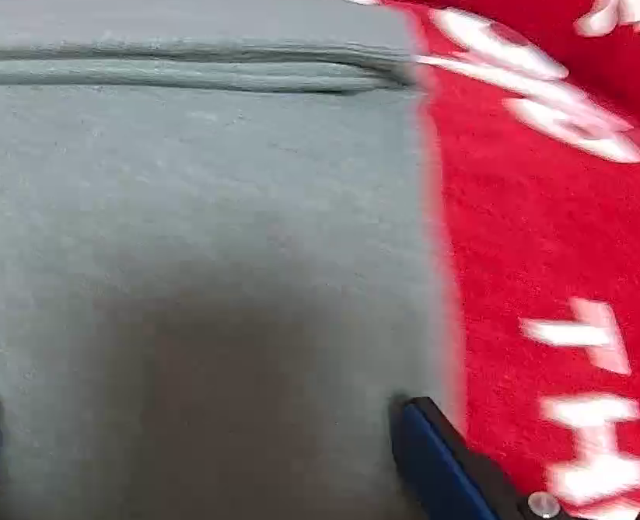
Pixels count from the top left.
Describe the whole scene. A smooth grey cloth with a fold near the top fills the left and middle of the view, with a dark shadow across its lower part. To the right is bright red fabric with white lettering or shapes on it. A dark blue and black gripper finger reaches in from the bottom, and the image is somewhat blurry.
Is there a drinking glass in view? No, there isn't one.
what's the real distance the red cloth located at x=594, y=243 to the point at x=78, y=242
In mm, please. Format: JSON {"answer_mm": 208}
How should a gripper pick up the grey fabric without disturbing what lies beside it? Pinch a folded edge gently and lift it straight up, away from the neighbouring material.
